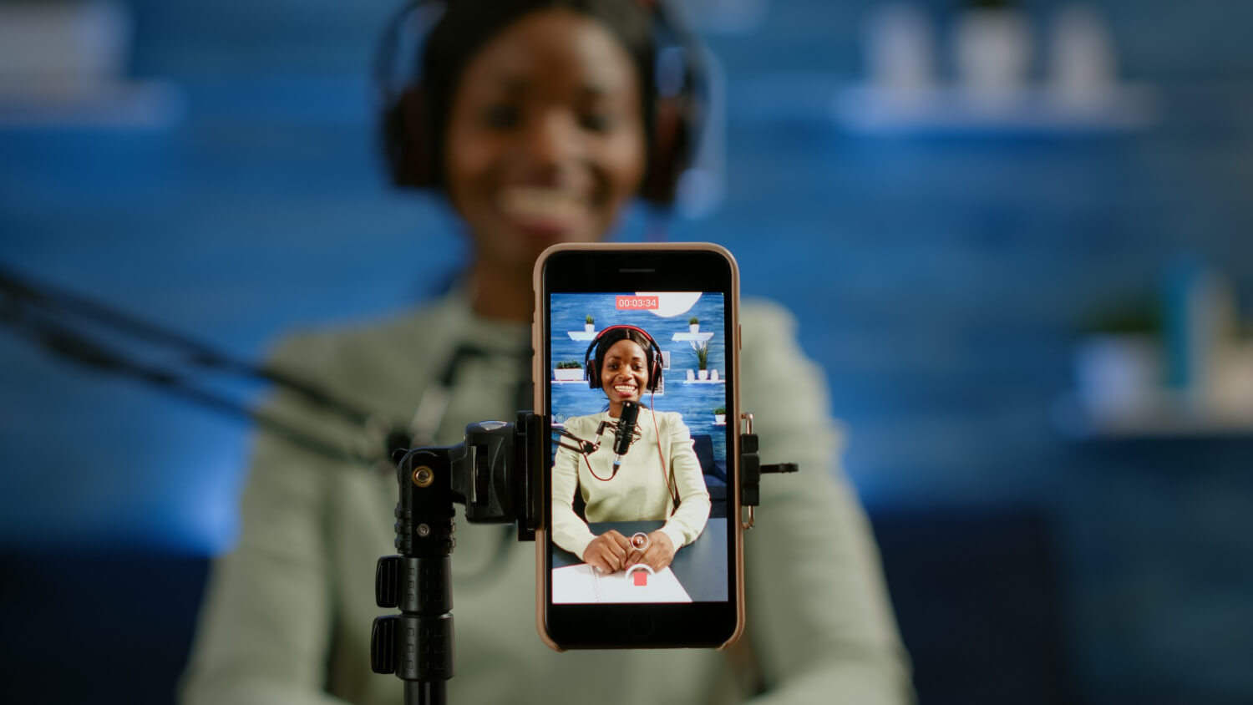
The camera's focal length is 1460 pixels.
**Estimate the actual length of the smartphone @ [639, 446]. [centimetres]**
14.2

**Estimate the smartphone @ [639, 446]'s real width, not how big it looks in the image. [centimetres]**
6.8

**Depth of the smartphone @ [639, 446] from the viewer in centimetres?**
52.1

